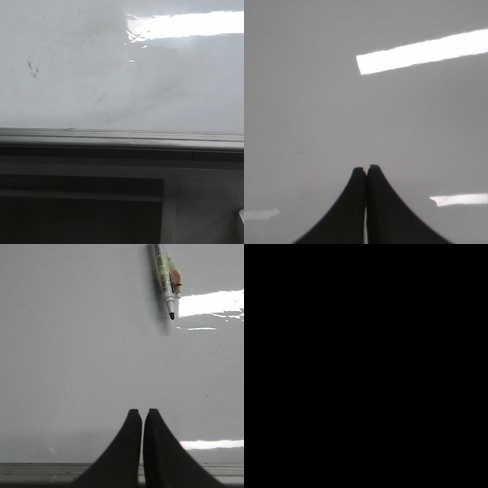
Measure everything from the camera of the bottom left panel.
Measured from the fingertips, the marker at (x=165, y=274) is 22.4 cm away.
